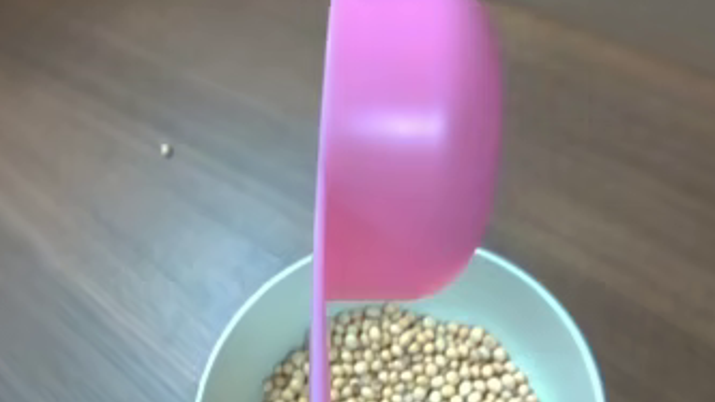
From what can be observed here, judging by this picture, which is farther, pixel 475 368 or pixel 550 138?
pixel 550 138

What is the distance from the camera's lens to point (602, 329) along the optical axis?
391mm

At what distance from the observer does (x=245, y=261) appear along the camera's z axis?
18.26 inches

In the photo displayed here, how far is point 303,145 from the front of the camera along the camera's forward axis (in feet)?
1.695

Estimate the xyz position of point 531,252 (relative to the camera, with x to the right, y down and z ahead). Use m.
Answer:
(0.105, 0.032, 0.429)

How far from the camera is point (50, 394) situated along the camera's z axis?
0.427 metres

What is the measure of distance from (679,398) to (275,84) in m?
0.363

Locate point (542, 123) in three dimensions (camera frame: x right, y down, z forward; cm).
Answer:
(12.6, -5.2, 48.9)

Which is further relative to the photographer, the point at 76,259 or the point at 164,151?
the point at 164,151

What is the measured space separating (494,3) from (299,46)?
16.0 cm

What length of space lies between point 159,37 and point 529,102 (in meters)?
0.332

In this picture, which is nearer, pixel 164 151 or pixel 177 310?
pixel 177 310

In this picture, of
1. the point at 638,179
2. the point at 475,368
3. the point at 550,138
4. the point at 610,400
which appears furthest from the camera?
the point at 550,138

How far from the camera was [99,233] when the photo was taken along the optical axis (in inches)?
19.74

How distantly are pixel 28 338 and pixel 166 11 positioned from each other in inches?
13.10

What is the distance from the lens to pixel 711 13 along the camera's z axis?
45.5cm

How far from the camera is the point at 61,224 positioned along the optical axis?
1.688 ft

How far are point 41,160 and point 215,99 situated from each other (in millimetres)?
151

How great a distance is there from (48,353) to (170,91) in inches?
9.44

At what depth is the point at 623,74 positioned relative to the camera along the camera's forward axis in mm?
502

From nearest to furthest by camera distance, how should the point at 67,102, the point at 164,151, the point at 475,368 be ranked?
the point at 475,368 < the point at 164,151 < the point at 67,102

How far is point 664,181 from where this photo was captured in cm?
44.3

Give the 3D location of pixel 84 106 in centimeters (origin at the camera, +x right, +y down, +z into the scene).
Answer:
(-23.3, -8.0, 59.1)
